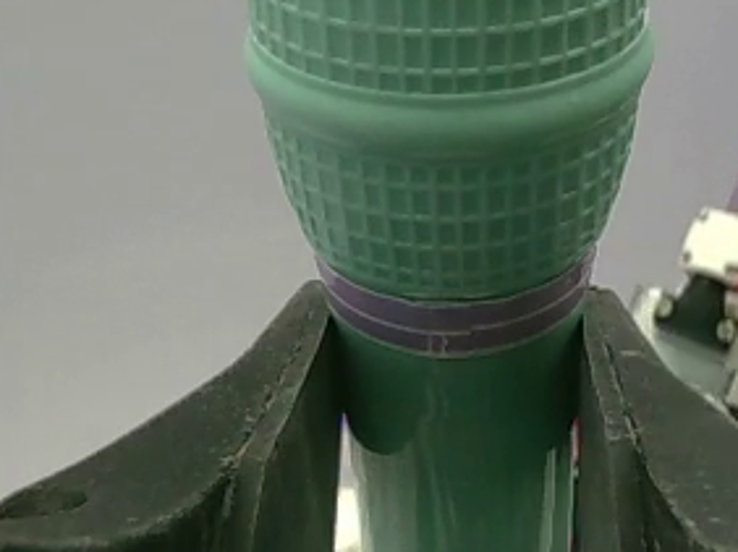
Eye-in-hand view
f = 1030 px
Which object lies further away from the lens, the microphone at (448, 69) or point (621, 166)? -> point (621, 166)
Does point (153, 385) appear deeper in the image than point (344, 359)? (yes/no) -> yes
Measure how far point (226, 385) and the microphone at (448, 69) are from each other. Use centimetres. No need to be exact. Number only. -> 4
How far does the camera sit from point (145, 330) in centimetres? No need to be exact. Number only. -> 80
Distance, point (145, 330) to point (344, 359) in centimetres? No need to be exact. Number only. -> 69
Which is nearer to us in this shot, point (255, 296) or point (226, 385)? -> point (226, 385)
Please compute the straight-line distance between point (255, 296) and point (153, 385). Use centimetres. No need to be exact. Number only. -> 10
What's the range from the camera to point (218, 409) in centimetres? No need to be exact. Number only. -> 10
